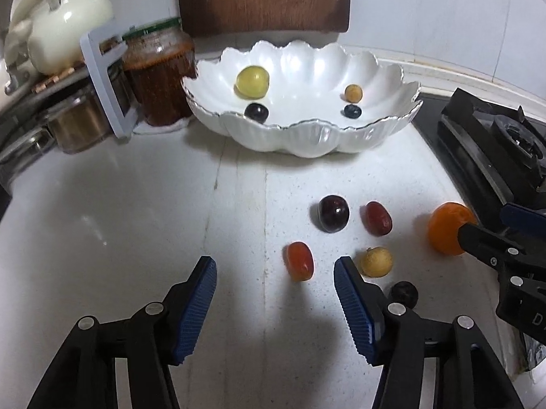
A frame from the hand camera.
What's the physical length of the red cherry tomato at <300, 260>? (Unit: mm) It's about 29mm long.
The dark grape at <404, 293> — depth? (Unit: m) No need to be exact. Around 0.14m.
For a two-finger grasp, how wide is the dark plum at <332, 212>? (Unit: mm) About 25mm across.
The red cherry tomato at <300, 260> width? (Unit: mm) Roughly 19mm.
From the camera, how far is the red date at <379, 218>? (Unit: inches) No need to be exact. The camera is 7in from the red date at <379, 218>.
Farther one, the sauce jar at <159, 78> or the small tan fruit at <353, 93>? The small tan fruit is farther.
